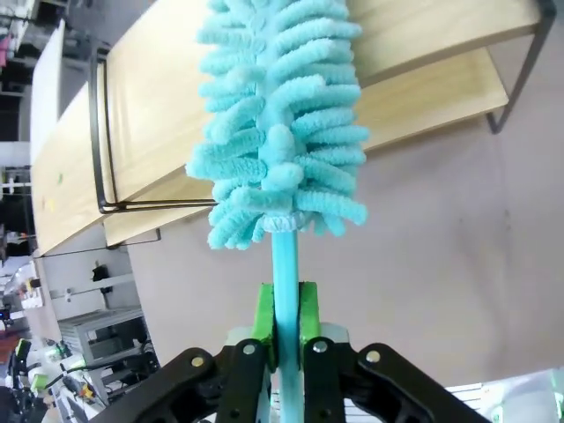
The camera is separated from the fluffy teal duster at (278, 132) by 10.1 centimetres.
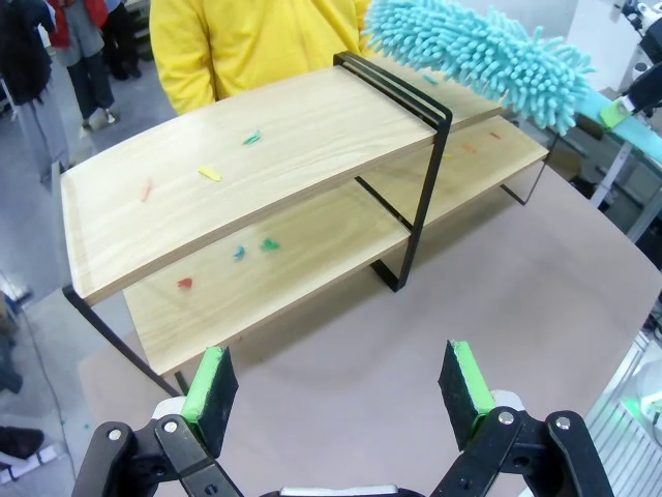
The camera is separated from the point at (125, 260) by 28.8 centimetres.
